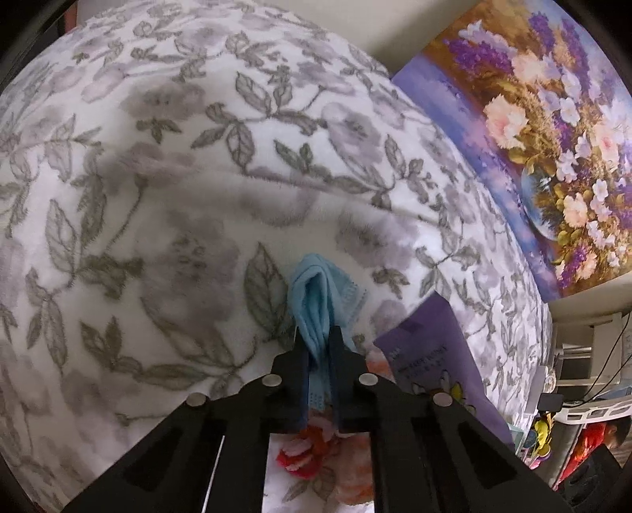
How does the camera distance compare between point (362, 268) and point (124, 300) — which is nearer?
point (124, 300)

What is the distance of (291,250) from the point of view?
0.15m

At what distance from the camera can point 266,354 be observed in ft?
0.44

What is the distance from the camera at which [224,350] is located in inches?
4.88

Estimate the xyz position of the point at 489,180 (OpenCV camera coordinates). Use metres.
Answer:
(0.279, -0.144, 0.293)

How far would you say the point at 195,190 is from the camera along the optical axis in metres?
0.12

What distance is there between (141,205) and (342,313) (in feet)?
0.43

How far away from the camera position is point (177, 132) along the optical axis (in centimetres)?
12.8

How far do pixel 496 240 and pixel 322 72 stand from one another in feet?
1.06

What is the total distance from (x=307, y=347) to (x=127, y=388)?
10.8 centimetres

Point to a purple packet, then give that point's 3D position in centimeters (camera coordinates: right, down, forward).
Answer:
[431,347], at (5.6, 3.7, 10.4)

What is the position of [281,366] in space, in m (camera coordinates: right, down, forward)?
(-0.013, 0.038, 0.090)

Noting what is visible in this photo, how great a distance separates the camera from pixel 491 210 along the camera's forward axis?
0.30 meters

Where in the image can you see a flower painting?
[553, 138]

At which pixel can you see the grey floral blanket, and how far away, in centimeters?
(166,197), 11.9 centimeters

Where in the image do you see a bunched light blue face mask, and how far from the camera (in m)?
(320, 304), 0.114 m

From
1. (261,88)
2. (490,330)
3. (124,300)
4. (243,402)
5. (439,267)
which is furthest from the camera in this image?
(490,330)

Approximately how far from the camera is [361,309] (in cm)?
16.5

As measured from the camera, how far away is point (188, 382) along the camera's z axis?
0.11 m

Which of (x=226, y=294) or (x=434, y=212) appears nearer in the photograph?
(x=226, y=294)

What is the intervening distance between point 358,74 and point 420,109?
102 mm
